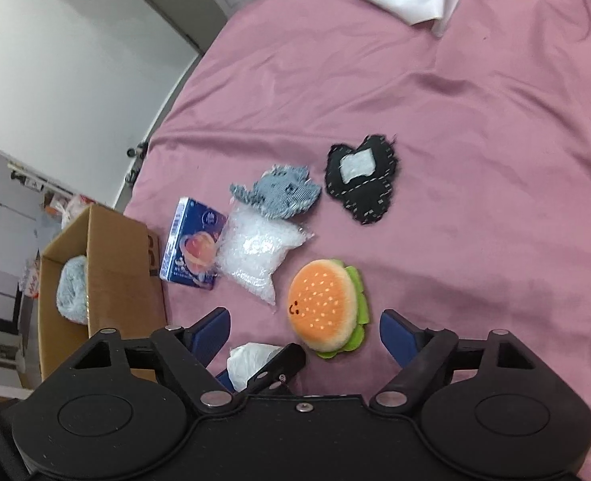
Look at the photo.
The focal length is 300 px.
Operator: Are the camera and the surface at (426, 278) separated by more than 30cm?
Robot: No
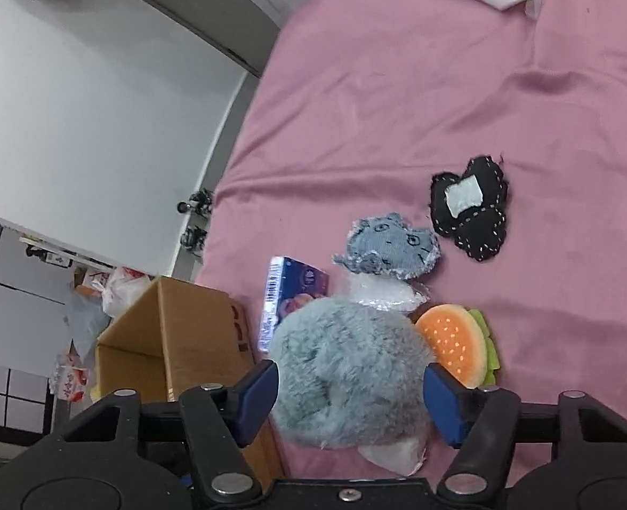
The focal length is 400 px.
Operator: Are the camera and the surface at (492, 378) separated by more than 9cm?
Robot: Yes
